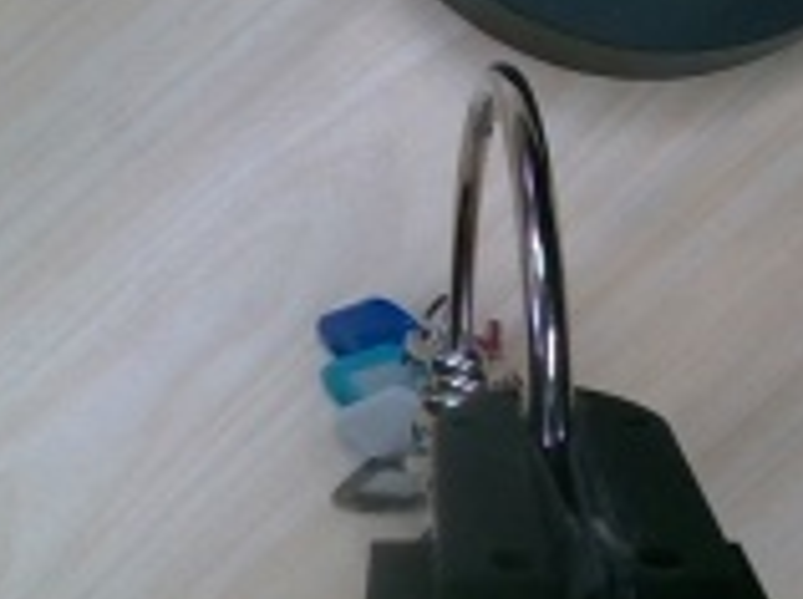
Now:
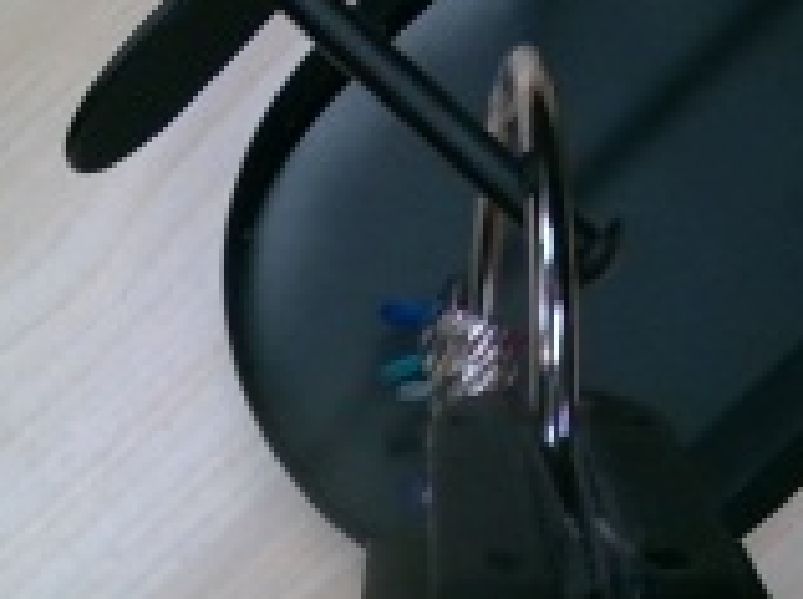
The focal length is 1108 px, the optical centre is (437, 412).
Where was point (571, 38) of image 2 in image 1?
out of view
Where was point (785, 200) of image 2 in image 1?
out of view
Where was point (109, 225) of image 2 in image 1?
out of view
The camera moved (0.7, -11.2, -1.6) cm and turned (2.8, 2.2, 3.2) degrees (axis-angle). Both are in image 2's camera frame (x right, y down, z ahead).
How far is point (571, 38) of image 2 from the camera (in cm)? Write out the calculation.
In image 1: out of view, so can't triangulate
Estimated depth: about 28.0 cm
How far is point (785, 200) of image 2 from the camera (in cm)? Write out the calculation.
In image 1: out of view, so can't triangulate
Estimated depth: about 28.5 cm
